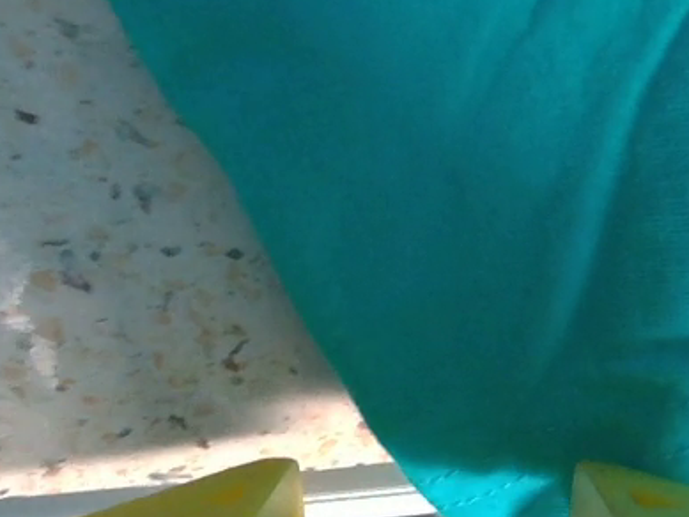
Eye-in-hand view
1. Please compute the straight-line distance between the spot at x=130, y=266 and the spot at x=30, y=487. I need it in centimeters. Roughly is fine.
4
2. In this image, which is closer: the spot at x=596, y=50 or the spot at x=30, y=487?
spot at x=596, y=50
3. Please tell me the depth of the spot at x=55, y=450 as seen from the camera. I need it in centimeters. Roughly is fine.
10
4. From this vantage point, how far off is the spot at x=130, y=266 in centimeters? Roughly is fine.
9
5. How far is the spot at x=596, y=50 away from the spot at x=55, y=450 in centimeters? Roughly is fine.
9
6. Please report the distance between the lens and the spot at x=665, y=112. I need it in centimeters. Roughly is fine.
8
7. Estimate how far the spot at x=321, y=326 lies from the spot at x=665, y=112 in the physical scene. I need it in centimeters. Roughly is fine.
5
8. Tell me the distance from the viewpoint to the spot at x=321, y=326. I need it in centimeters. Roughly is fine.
9
